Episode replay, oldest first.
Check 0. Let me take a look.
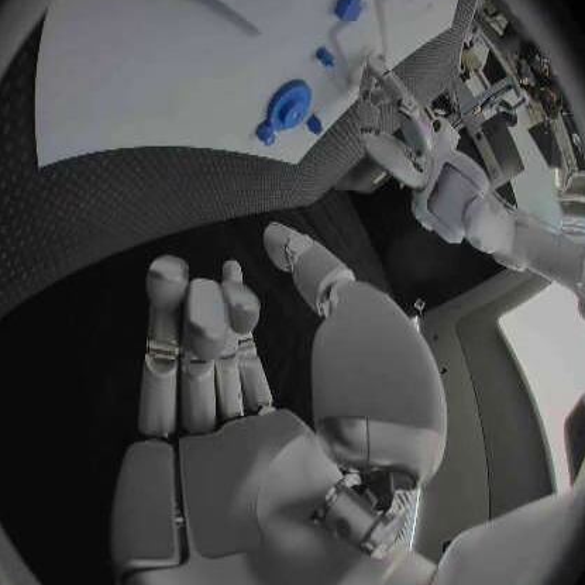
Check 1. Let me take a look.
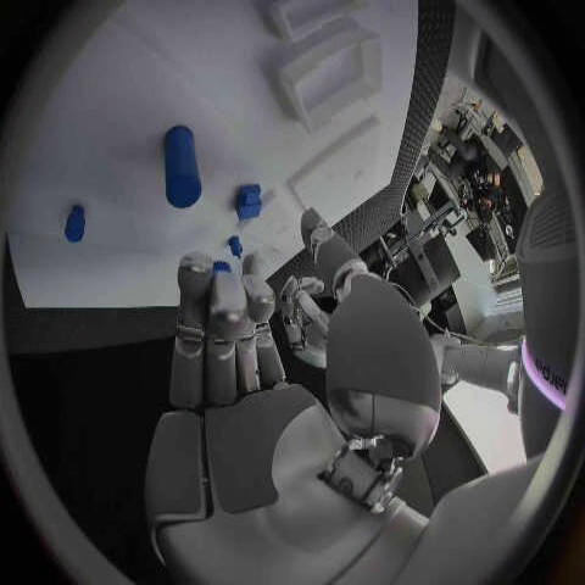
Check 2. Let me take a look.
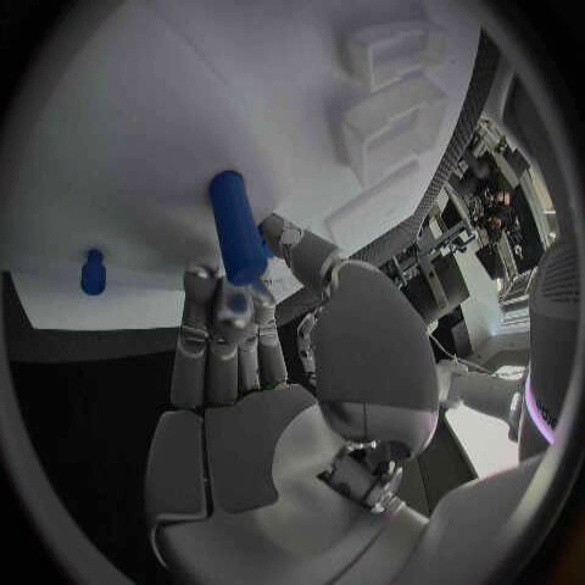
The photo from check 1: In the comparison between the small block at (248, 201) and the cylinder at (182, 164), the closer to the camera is the cylinder.
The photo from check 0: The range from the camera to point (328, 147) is 39.3 centimeters.
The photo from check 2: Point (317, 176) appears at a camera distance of 9.8 centimeters.
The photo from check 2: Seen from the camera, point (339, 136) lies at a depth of 7.6 centimeters.
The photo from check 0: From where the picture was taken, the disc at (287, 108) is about 18.3 centimeters away.
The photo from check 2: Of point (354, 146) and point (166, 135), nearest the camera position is point (166, 135).
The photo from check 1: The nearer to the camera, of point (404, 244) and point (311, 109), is point (311, 109).
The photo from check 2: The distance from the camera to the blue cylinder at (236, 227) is 5.4 centimeters.
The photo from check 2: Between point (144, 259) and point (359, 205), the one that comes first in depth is point (144, 259).
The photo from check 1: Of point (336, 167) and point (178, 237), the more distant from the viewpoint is point (336, 167).
